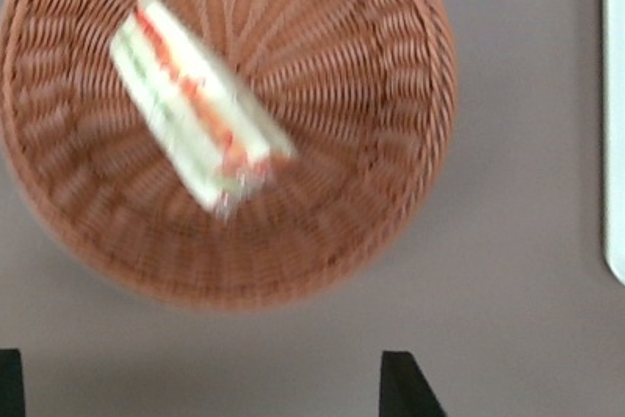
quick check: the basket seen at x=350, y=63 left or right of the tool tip Right.
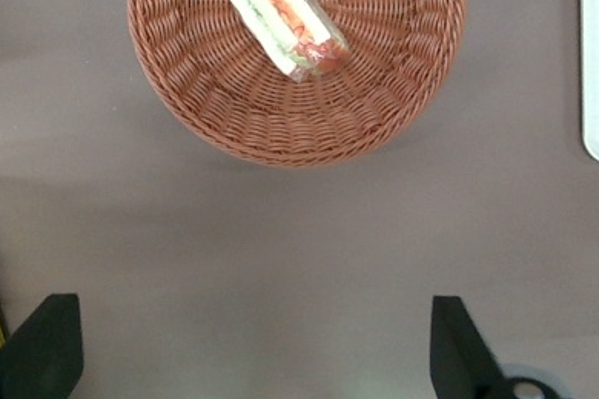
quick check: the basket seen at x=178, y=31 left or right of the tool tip Left.
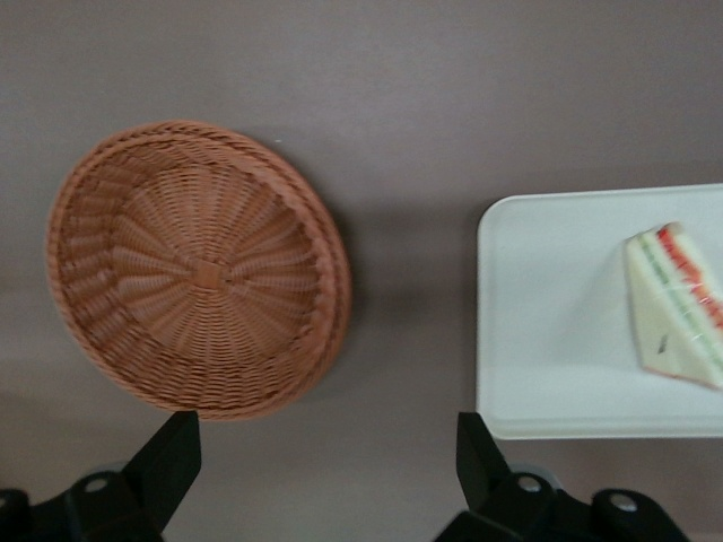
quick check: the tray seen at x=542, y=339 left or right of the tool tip Right.
